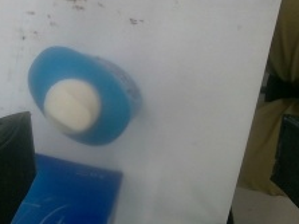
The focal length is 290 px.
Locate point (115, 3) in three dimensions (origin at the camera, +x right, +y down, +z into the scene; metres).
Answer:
(-0.041, -0.130, 0.344)

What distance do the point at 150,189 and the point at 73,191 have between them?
0.387ft

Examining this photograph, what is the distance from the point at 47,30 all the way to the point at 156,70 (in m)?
0.143

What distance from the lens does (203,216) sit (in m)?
0.376

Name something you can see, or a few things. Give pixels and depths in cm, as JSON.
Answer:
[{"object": "bottle", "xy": [83, 94], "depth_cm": 16.7}]

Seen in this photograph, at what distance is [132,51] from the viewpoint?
13.82 inches

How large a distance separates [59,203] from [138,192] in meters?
0.136

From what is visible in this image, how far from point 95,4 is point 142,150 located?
0.616ft

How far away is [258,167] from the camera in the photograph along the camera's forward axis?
48.6cm

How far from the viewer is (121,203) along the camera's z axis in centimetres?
37.4

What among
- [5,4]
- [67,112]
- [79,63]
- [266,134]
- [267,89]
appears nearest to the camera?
[67,112]

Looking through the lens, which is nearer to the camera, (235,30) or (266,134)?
(235,30)

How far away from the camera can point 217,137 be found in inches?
14.34

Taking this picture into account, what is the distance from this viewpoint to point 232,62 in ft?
1.159

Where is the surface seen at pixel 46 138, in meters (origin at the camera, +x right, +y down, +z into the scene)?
(-0.133, 0.034, 0.363)

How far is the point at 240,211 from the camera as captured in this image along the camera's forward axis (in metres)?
0.986

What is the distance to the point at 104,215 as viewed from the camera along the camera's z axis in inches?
10.11

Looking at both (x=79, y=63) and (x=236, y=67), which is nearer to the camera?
(x=79, y=63)
